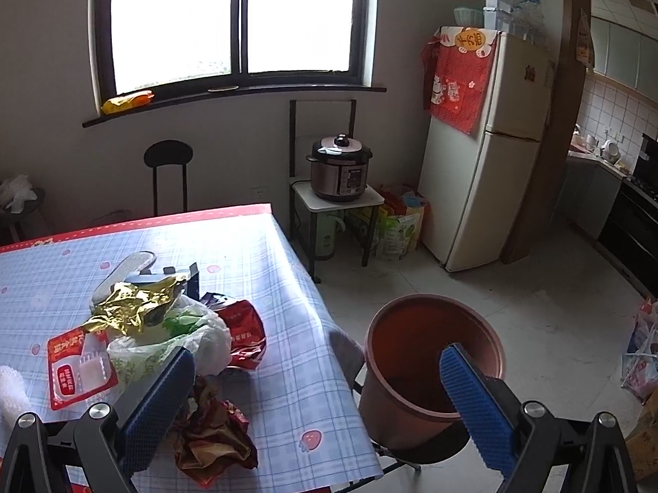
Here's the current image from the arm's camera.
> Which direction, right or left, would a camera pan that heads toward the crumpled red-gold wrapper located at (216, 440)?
left
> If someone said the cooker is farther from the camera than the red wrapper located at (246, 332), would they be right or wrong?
right
